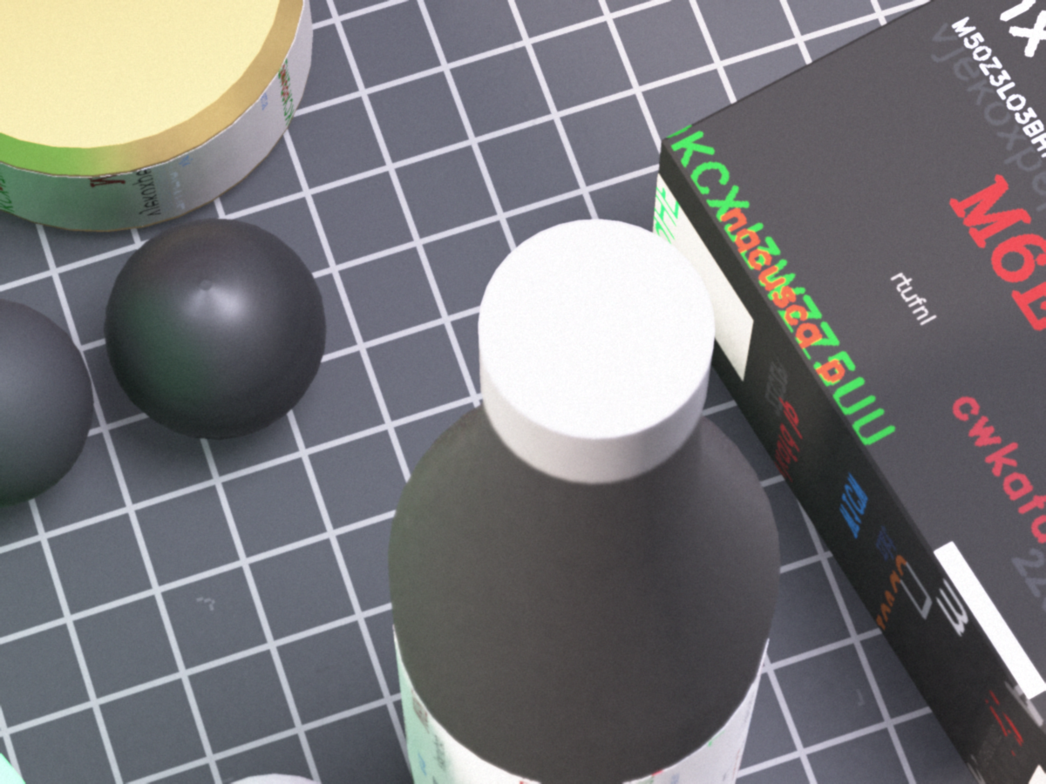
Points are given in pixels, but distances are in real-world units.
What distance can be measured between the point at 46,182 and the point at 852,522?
0.170 m

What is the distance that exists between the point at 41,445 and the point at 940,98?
0.180m

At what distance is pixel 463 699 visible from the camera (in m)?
0.513

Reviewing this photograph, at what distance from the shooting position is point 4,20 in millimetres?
672

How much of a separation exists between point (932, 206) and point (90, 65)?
6.57 inches

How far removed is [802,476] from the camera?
660mm

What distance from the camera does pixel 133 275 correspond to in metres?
0.651

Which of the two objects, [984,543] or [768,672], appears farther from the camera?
[768,672]

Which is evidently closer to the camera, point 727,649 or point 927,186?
point 727,649

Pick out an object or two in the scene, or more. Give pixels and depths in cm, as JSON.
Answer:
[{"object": "ball", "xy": [215, 328], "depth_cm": 64.2}]

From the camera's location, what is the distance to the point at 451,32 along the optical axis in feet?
2.330

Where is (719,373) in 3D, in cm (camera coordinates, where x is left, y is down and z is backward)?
(-3.9, -0.4, -68.0)

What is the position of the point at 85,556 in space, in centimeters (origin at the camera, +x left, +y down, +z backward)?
(8.5, 3.2, -66.9)

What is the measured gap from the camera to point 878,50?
0.640 meters

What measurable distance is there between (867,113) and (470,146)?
3.90 inches

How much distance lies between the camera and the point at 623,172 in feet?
2.292

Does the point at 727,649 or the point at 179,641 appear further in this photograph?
the point at 179,641

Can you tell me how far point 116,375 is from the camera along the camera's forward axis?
0.657 meters
